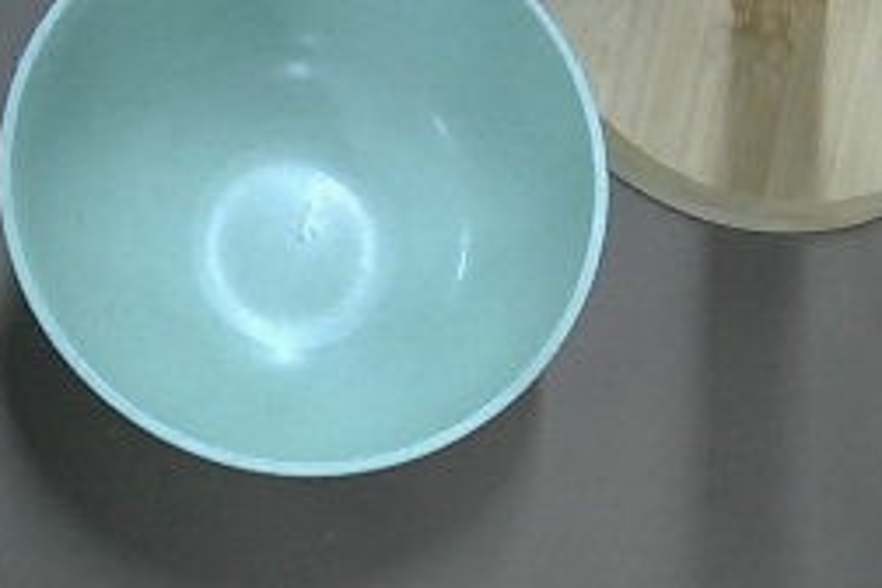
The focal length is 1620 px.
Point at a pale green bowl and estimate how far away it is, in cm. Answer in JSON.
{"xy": [306, 155], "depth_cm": 40.5}
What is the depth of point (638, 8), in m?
0.419
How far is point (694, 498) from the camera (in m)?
0.416
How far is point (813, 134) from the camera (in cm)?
42.0
